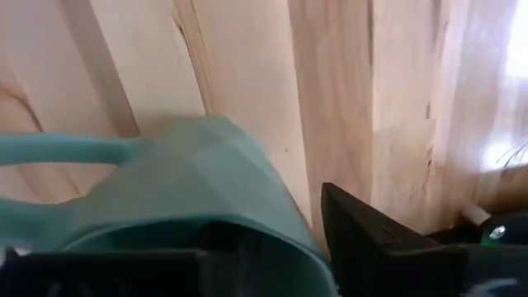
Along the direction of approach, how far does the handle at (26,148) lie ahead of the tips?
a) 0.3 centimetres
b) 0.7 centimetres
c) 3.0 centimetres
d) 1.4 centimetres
c) 3.0 centimetres
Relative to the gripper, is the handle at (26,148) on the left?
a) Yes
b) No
a) Yes
